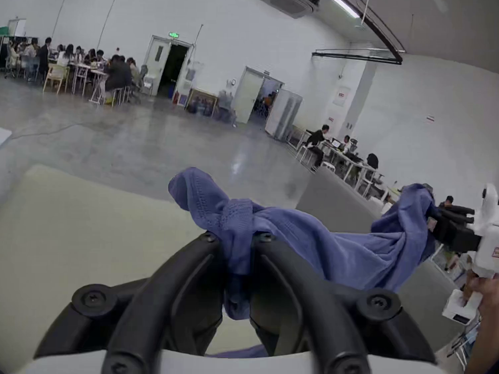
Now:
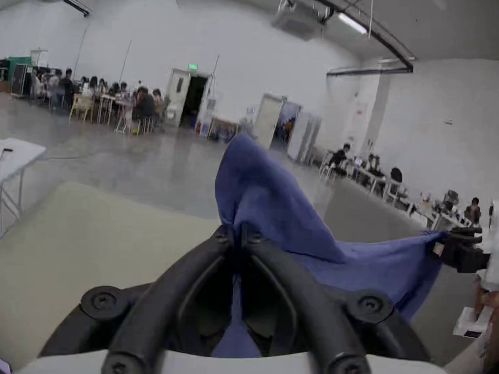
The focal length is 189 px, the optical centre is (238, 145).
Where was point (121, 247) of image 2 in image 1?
[89, 239]
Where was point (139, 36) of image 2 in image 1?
[121, 2]
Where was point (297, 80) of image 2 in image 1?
[281, 56]
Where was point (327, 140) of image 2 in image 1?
[306, 119]
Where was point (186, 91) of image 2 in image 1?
[165, 60]
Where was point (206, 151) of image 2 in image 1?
[183, 124]
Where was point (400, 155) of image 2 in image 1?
[379, 143]
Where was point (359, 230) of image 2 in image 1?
[334, 223]
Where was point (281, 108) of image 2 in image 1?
[262, 83]
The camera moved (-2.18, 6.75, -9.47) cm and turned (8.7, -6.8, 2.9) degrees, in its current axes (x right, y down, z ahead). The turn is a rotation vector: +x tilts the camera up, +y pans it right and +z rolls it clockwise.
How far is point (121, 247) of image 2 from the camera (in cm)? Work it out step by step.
In image 1: (89, 239)
Lens distortion: too large to triangulate
Depth by eye ~ 72.7 cm
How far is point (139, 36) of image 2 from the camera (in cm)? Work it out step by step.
In image 1: (121, 2)
Lens distortion: too large to triangulate
Depth by eye ~ 578.5 cm
